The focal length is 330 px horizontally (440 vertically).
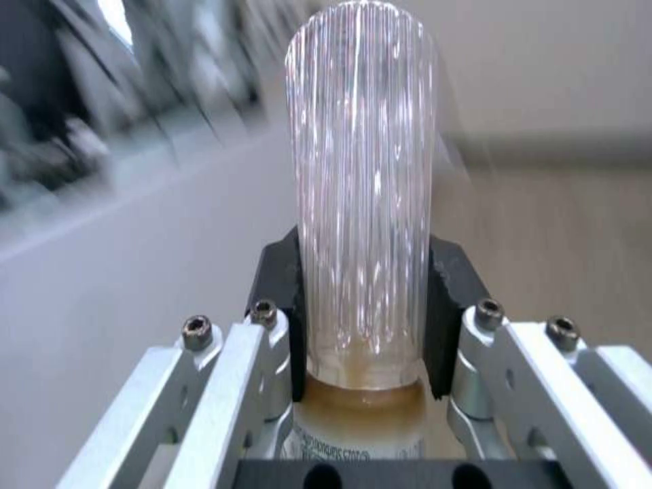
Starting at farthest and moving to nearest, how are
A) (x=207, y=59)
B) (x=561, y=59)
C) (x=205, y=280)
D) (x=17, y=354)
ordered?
(x=561, y=59), (x=207, y=59), (x=205, y=280), (x=17, y=354)

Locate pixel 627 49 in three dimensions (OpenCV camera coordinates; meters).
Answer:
(1.011, -0.492, 1.115)

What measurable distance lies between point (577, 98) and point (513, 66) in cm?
24.7

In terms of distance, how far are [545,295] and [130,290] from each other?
34.41 inches

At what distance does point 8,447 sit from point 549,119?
166.7 cm

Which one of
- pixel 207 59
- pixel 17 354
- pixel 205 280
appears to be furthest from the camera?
pixel 207 59

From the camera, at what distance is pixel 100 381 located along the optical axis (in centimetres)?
49.5

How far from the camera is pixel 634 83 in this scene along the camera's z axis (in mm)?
1134

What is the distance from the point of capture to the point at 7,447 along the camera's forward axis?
0.419 meters

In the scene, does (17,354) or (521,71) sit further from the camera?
(521,71)

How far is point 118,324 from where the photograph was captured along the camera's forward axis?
0.510m

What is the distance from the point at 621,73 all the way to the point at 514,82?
328 millimetres

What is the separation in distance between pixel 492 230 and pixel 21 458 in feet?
3.715

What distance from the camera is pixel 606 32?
1.132 meters

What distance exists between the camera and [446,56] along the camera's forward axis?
4.775 ft

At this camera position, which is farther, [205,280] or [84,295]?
[205,280]

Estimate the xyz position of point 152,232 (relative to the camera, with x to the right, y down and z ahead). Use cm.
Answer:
(-29.0, -1.4, 54.4)

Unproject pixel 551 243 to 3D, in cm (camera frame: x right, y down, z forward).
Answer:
(63.5, 0.0, 93.3)

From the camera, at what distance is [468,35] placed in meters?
1.381

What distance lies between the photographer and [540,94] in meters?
1.297

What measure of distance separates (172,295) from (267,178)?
27.5 centimetres

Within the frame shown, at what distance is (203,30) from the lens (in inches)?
39.41

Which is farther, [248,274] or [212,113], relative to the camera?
[212,113]
